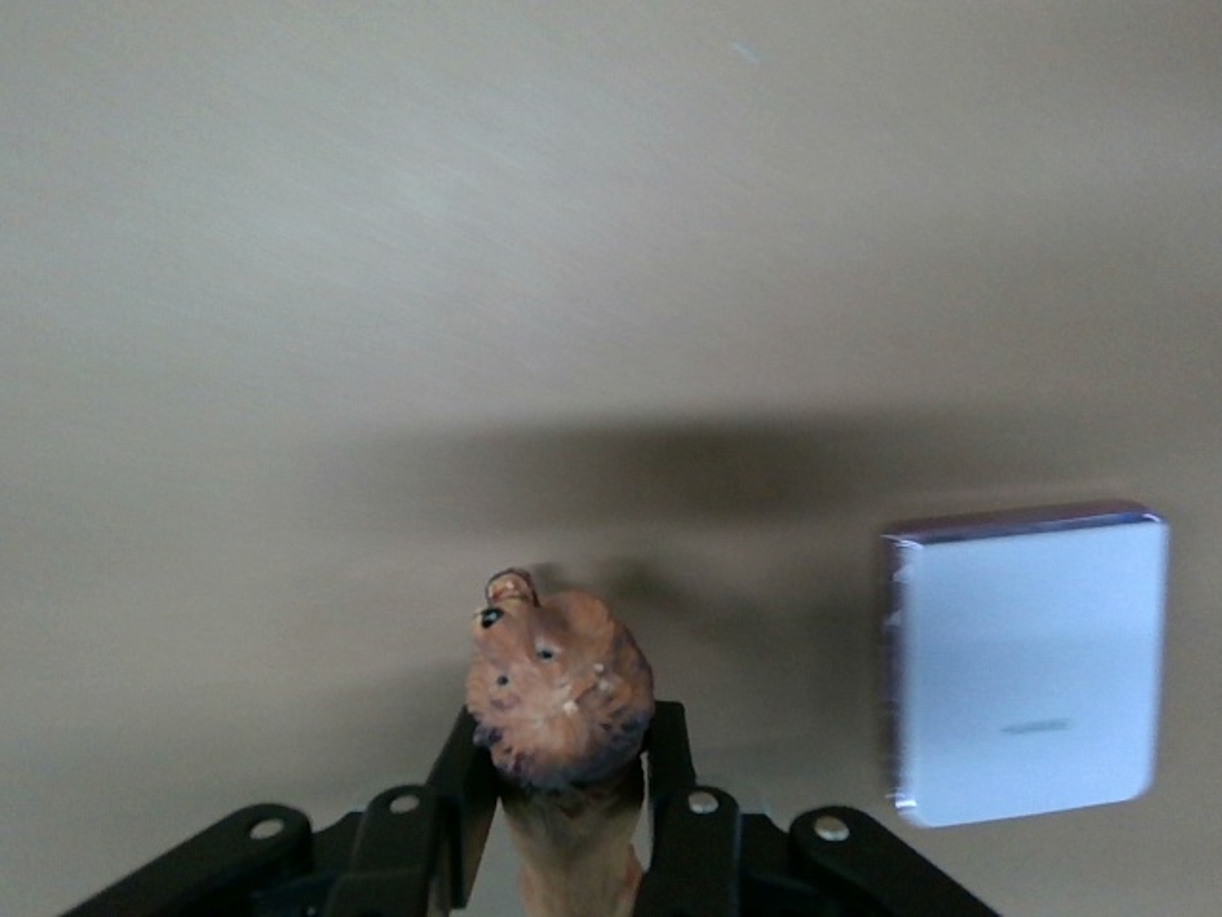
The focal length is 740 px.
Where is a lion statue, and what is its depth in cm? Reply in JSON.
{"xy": [556, 698], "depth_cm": 13.1}
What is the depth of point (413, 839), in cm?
10.6
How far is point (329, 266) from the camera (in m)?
0.19
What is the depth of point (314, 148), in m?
0.18
